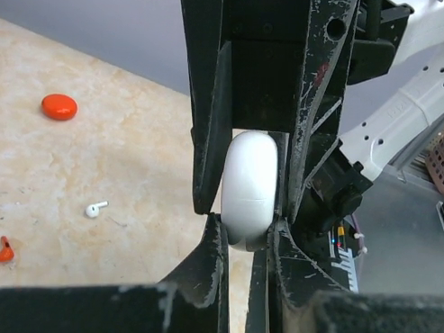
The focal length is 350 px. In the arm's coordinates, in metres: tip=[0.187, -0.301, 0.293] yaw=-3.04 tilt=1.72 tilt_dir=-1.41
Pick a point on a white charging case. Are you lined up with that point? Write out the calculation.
White charging case: at (250, 186)
Where the gripper would land if lowered straight down: (251, 223)
Gap right in the picture: about -0.010 m
Gap up in the picture: about -0.010 m, after correcting for the viewing angle (in raw pixels, the point is above the landing spot)
Picture right, in the arm's axes = (cos(yaw), sin(yaw)) = (cos(-3.04), sin(-3.04)) = (-0.995, -0.101)
Picture up, in the arm's axes = (-sin(yaw), cos(yaw)) = (0.101, -0.995)
Move = gap right * picture right + gap up * picture up = -0.010 * (-0.995, -0.101) + (-0.010) * (0.101, -0.995) = (0.009, 0.011) m
New position = tip + move = (0.187, -0.301) + (0.009, 0.011) = (0.196, -0.290) m
Distance to move = sqrt(0.009^2 + 0.011^2) = 0.014 m
Lined up (within 0.02 m)? 0.014 < 0.02, so yes
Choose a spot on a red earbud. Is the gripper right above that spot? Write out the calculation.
Red earbud: at (4, 250)
Where the gripper would land if lowered straight down: (251, 223)
Gap right in the picture: about -0.184 m
Gap up in the picture: about 0.118 m, after correcting for the viewing angle (in raw pixels, the point is below the landing spot)
Picture right, in the arm's axes = (cos(yaw), sin(yaw)) = (cos(-3.04), sin(-3.04)) = (-0.995, -0.101)
Picture up, in the arm's axes = (-sin(yaw), cos(yaw)) = (0.101, -0.995)
Move = gap right * picture right + gap up * picture up = -0.184 * (-0.995, -0.101) + 0.118 * (0.101, -0.995) = (0.195, -0.099) m
New position = tip + move = (0.187, -0.301) + (0.195, -0.099) = (0.382, -0.400) m
Distance to move = sqrt(0.195^2 + (-0.099)^2) = 0.219 m
Lined up (within 0.02 m)? 0.219 >= 0.02, so no
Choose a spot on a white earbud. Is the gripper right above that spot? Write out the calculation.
White earbud: at (95, 209)
Where the gripper would land if lowered straight down: (251, 223)
Gap right in the picture: about -0.122 m
Gap up in the picture: about 0.203 m
Picture right, in the arm's axes = (cos(yaw), sin(yaw)) = (cos(-3.04), sin(-3.04)) = (-0.995, -0.101)
Picture up, in the arm's axes = (-sin(yaw), cos(yaw)) = (0.101, -0.995)
Move = gap right * picture right + gap up * picture up = -0.122 * (-0.995, -0.101) + 0.203 * (0.101, -0.995) = (0.142, -0.190) m
New position = tip + move = (0.187, -0.301) + (0.142, -0.190) = (0.329, -0.491) m
Distance to move = sqrt(0.142^2 + (-0.190)^2) = 0.237 m
Lined up (within 0.02 m)? 0.237 >= 0.02, so no
